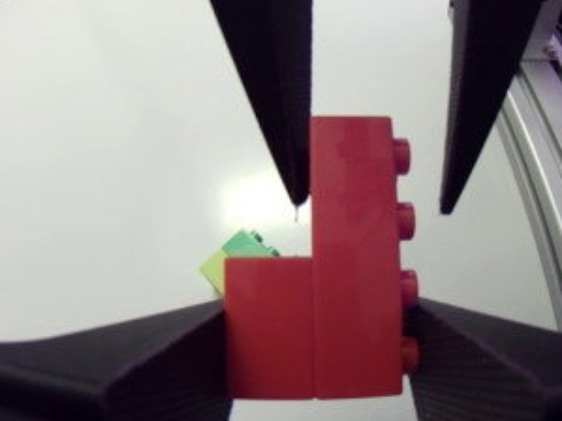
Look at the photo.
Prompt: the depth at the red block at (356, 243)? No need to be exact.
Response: 8 centimeters

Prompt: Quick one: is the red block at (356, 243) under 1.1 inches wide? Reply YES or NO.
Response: YES

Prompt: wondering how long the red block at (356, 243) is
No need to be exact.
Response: 6 centimeters

